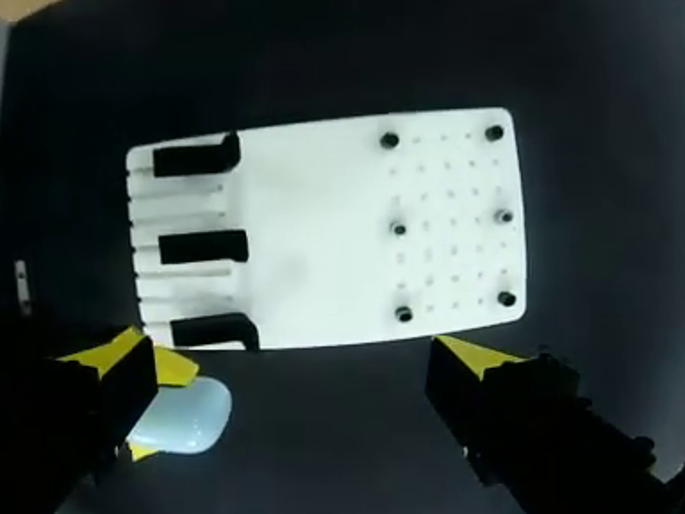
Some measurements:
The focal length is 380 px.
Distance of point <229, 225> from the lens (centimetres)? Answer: 25.7 centimetres
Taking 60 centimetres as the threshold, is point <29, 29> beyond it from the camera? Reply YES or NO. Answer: NO
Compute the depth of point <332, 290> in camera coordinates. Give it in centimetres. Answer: 26.4 centimetres
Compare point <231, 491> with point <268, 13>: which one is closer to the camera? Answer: Point <268, 13>
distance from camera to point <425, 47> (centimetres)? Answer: 24.8 centimetres
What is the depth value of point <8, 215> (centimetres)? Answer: 25.7 centimetres
